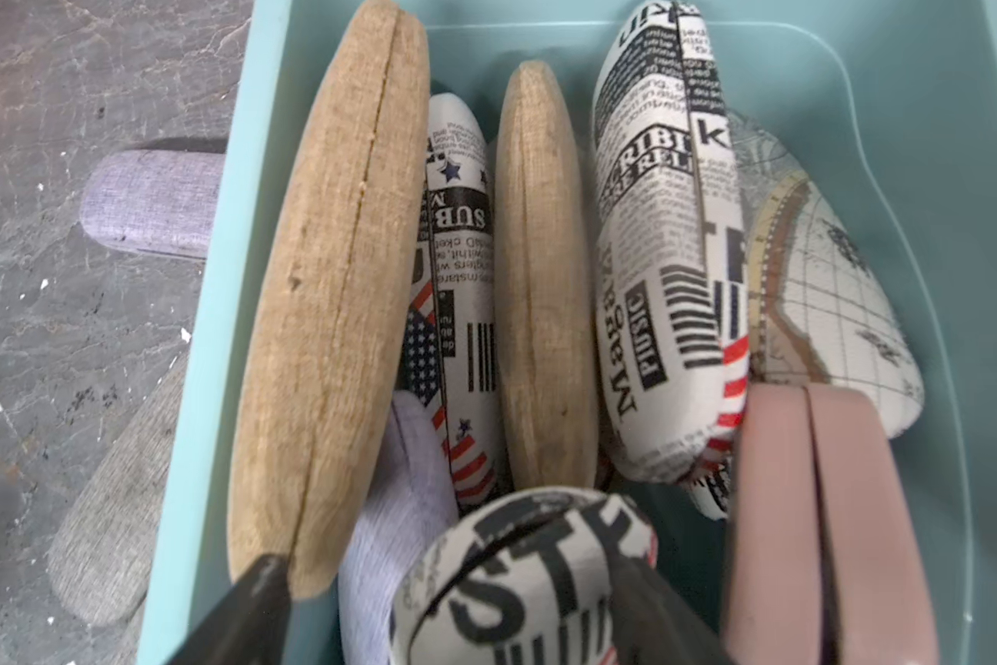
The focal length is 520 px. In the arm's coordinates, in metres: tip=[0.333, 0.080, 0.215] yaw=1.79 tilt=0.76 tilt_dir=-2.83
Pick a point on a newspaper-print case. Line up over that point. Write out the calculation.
Newspaper-print case: pixel (512, 620)
Where the gripper would land: (460, 578)
Gap right in the image ≈ 0.010 m
Gap up in the image ≈ -0.006 m
Image right, in the arm's axes = (cos(yaw), sin(yaw)) = (cos(1.79), sin(1.79)) = (-0.217, 0.976)
Image up, in the arm's axes = (-sin(yaw), cos(yaw)) = (-0.976, -0.217)
Move = gap right × image right + gap up × image up = 0.010 × (-0.217, 0.976) + (-0.006) × (-0.976, -0.217) = (0.004, 0.011) m
New position = tip + move = (0.333, 0.080) + (0.004, 0.011) = (0.337, 0.091) m
Distance to move = √(0.004² + 0.011²) = 0.012 m
Already lined up (within 0.02 m)? 0.012 < 0.02, so yes
